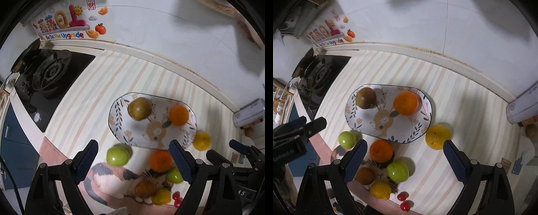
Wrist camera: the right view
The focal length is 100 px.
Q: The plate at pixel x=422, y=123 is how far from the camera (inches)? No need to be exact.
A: I'd say 11 inches.
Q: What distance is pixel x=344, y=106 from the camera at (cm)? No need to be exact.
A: It's about 35 centimetres away.
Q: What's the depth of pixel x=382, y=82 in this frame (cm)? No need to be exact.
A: Close to 35 centimetres.
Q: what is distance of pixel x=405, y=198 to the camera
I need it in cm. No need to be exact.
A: Close to 21 centimetres.
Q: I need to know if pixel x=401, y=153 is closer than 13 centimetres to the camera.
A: No
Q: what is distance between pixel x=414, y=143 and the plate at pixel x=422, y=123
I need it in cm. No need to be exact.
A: It's about 6 centimetres.
